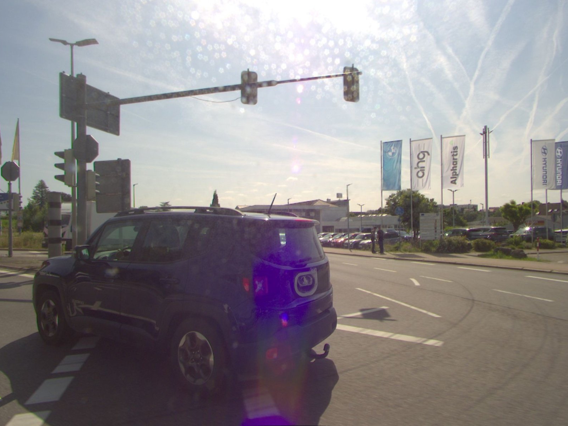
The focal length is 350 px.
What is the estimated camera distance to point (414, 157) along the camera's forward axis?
2568 centimetres

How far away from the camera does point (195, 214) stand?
3375 millimetres

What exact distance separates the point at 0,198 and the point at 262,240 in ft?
138

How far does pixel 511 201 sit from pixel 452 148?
1343 cm

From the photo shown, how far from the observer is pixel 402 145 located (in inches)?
1014

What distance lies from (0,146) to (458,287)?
4451 centimetres

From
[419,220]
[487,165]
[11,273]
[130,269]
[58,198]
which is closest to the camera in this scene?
[130,269]

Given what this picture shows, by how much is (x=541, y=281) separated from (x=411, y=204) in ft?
49.9

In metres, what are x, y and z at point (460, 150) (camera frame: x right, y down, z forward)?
(12.46, -4.23, 24.65)

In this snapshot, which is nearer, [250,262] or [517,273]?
[250,262]

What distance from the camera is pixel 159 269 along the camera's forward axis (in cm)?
336

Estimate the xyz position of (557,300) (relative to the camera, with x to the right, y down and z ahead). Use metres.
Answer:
(6.13, 1.88, 7.71)

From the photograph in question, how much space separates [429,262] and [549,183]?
15589 mm

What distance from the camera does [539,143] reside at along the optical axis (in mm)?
26491

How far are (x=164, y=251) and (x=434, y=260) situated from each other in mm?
17938

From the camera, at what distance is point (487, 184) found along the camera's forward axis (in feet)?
117

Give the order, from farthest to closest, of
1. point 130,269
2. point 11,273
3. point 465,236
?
point 465,236 > point 11,273 > point 130,269

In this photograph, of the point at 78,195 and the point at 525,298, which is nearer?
the point at 525,298

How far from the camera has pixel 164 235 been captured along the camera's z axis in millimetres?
3436

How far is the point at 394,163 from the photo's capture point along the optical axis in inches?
1018

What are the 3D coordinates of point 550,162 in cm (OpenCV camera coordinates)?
(2004, -365, 2617)

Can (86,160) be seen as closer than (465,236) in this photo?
Yes

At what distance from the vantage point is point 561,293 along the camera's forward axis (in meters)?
8.63
